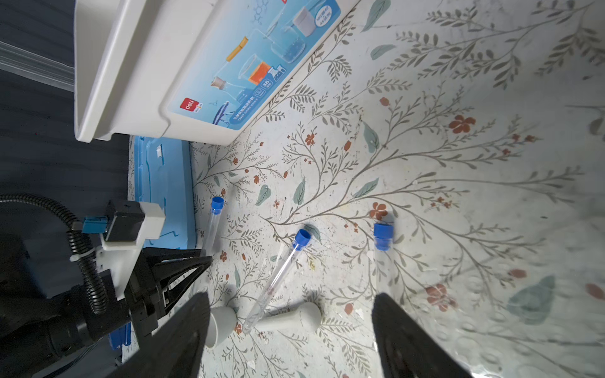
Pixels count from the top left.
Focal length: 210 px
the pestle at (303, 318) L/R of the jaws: Right
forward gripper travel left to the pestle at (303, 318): 70 mm
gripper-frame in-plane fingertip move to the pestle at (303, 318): 14 mm to the right, 118 mm down
